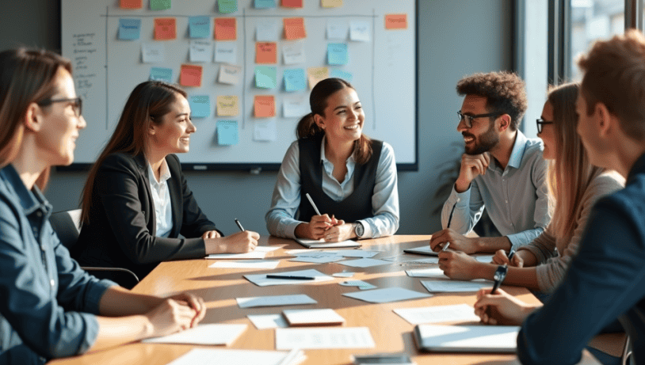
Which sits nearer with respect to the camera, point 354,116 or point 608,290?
point 608,290

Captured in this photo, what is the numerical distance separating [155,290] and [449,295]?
781 mm

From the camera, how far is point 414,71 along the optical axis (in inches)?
175

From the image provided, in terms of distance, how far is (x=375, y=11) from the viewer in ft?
14.5

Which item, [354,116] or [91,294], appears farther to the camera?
[354,116]

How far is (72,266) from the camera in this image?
64.4 inches

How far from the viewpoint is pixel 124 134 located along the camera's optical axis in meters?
2.59

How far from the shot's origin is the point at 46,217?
4.66 ft

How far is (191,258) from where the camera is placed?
2.37 meters

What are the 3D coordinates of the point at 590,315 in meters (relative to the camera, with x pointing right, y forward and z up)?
(0.41, 1.04, -0.20)

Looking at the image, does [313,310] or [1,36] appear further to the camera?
[1,36]

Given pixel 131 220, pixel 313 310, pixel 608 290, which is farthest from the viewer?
pixel 131 220

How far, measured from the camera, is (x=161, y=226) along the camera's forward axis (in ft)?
8.96

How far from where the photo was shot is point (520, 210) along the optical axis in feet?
8.95

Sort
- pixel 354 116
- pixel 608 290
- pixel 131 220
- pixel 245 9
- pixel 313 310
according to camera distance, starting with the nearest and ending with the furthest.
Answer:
pixel 608 290 → pixel 313 310 → pixel 131 220 → pixel 354 116 → pixel 245 9

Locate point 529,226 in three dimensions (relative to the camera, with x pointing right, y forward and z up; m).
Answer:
(0.84, 2.73, -0.18)

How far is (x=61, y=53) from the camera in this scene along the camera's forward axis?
4.42m

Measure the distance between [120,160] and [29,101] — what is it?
1.10 m

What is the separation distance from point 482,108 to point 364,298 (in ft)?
4.59

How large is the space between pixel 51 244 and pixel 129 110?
44.9 inches

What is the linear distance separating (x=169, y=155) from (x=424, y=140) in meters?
2.11

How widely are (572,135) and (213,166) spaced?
9.59 ft

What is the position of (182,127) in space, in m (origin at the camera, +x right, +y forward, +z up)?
(-0.55, 2.66, 0.22)
